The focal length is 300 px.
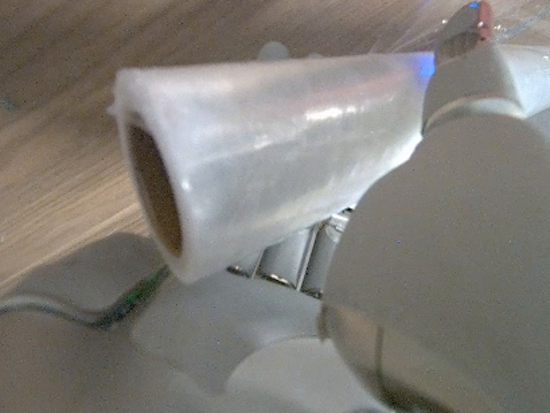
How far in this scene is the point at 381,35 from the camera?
213 millimetres

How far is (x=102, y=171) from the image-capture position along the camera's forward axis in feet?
0.681

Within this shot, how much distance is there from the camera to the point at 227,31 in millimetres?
159

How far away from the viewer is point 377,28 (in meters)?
0.205

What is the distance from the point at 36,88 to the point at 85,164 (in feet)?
0.197

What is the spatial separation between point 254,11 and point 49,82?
0.102 meters

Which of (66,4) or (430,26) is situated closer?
(66,4)

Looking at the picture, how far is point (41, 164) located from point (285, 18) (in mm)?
159

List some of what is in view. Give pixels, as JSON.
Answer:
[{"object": "roll", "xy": [257, 148]}]

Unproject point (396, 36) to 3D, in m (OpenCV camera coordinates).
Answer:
(0.091, -0.117, 0.220)

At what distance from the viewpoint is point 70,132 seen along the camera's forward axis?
17.0cm

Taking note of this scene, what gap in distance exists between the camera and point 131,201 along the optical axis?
251 mm

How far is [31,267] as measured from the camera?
0.881 feet

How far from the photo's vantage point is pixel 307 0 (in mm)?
164

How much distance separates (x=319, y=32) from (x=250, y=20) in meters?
0.049

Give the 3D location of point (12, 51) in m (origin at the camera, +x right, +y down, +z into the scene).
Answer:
(-0.104, -0.057, 0.126)
